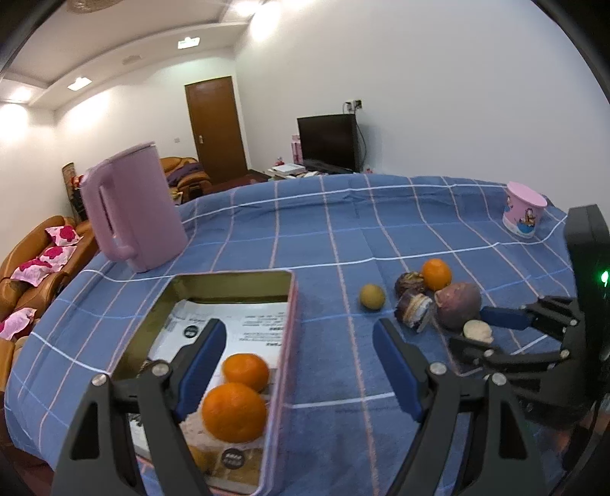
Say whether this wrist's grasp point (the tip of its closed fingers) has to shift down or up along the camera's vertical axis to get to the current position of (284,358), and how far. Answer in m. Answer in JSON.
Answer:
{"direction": "down", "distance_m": 0.035}

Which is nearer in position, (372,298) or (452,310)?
(452,310)

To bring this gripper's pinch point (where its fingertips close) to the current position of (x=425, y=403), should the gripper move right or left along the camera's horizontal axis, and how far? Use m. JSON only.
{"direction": "right", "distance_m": 0.043}

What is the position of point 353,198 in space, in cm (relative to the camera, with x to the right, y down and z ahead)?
(10.1, -11.4, 41.1)

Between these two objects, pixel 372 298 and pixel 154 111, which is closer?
pixel 372 298

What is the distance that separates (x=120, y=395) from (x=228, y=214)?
418 mm

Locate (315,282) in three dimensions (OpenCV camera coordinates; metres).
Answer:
(0.021, 0.026, 0.280)

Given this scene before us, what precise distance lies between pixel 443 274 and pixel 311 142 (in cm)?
197.4

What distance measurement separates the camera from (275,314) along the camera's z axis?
0.793 ft

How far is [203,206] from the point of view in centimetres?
45.9

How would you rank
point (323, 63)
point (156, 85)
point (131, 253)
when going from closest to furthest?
1. point (131, 253)
2. point (323, 63)
3. point (156, 85)

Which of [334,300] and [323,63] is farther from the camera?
[323,63]

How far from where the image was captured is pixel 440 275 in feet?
0.740

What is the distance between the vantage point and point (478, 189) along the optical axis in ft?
1.241

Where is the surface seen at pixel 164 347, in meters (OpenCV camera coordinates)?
(-0.145, 0.093, 0.209)

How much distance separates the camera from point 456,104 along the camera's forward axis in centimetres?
78.2

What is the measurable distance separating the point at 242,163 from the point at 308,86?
2.634 m

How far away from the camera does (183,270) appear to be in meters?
0.339

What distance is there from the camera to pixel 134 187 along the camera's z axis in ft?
0.964

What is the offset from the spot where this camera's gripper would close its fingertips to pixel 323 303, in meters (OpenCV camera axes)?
(0.027, 0.012, 0.120)

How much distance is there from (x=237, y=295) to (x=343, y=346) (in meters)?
0.133

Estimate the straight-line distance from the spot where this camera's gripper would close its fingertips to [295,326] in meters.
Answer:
0.072

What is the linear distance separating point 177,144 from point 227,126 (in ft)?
3.227

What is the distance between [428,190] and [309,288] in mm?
320

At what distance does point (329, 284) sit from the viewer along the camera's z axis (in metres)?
0.274

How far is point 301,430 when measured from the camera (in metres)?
0.140

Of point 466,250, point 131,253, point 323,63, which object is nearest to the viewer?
point 466,250
